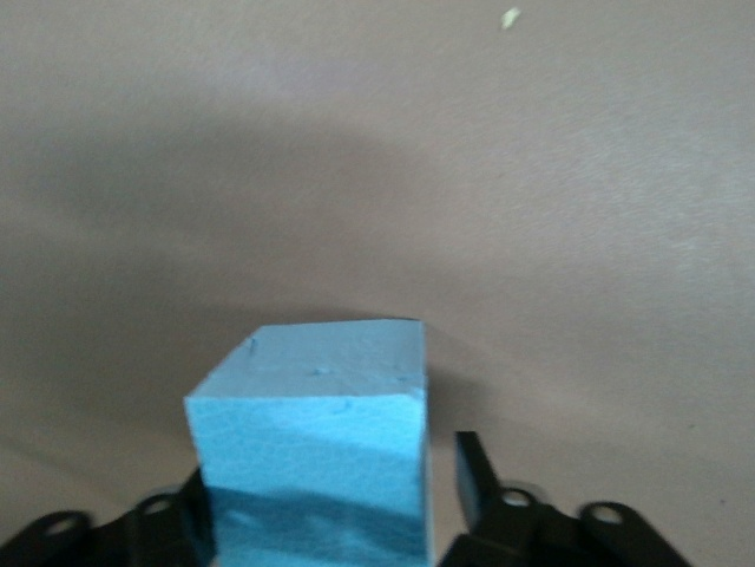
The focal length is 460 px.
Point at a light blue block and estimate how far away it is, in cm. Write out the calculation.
Position in the image: (313, 427)
Edge pixels: (196, 448), (426, 442)
Size in pixels = √((426 - 196)² + (448 - 442)²) = 230 px
Real size ≈ 5.9 cm
Distance = focal length · real size / size in pixels = 460 · 5.9 / 230 = 11.8 cm
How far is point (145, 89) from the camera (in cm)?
16.2
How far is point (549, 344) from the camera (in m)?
0.177
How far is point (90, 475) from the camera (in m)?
0.206
